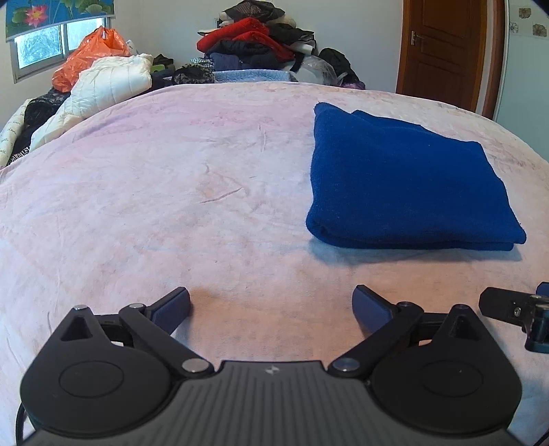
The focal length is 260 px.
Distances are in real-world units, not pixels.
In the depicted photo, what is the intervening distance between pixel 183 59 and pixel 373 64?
1906 mm

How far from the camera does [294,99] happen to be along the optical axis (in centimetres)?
50.1

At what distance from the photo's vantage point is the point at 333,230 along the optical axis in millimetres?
161

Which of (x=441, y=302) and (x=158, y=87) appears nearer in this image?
(x=441, y=302)

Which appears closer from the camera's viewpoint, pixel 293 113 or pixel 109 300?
pixel 109 300

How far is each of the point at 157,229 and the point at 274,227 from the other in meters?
0.09

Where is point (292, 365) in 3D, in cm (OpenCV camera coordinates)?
(0.5, 3.6, 6.0)

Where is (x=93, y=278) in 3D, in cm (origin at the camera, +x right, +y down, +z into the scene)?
(-12.8, 3.7, 15.0)

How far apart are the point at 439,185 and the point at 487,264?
8.1cm

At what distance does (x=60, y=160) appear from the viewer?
1.032 feet

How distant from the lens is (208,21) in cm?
186.6

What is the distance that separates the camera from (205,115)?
1.352 ft

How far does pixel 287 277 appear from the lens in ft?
0.52

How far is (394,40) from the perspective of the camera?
1647 mm

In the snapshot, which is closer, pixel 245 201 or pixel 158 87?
pixel 245 201

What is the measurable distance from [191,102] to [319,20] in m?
2.05

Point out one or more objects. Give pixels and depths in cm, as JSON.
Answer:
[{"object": "folded blue garment", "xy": [408, 185], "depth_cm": 18.6}, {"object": "pink bedspread", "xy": [154, 192], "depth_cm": 23.1}]

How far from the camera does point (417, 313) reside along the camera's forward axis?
3.15 inches
